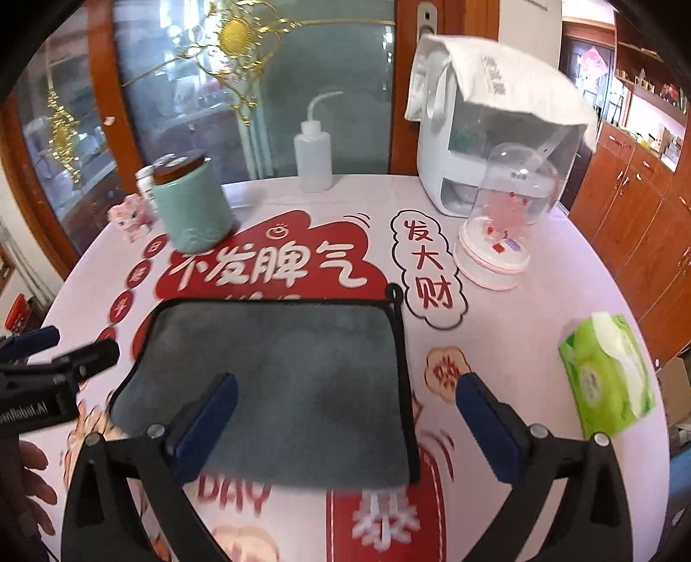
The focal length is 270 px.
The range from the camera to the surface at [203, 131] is 43.4 cm.
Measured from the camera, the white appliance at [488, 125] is 27.2 cm away.
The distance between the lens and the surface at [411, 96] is 35.7 cm.
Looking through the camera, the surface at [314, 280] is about 31.4 cm away.
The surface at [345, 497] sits 16.8 cm from the camera.
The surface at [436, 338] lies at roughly 26.1 cm from the camera.
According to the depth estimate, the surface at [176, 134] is 42.3 cm from the camera.
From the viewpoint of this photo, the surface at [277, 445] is 18.1 cm away.
